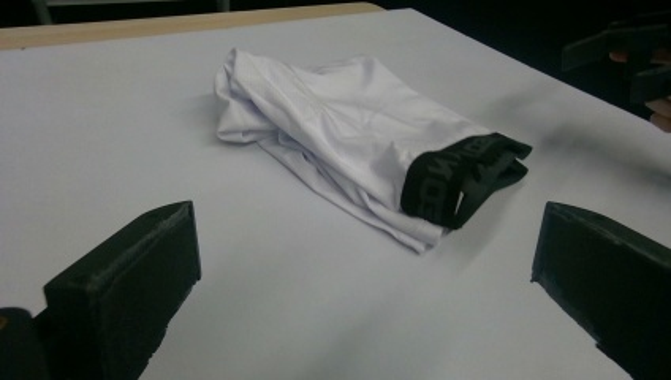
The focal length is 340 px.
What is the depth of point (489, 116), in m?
0.39
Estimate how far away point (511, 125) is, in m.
0.38
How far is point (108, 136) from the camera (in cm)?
24.0
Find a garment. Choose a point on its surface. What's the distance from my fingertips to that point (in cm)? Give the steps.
Where the fingertips would meet: at (366, 209), depth ≈ 11.2 cm
Garment: at (348, 125), depth ≈ 28.9 cm
Forward = object depth - fingertip depth = 28.9 - 11.2 = 17.7 cm
Right of the fingertips ≈ 0.2 cm
Down from the fingertips ≈ -6.0 cm
Distance = sqrt(forward^2 + right^2 + down^2) = sqrt(17.7^2 + 0.2^2 + (-6.0)^2) = 18.7 cm
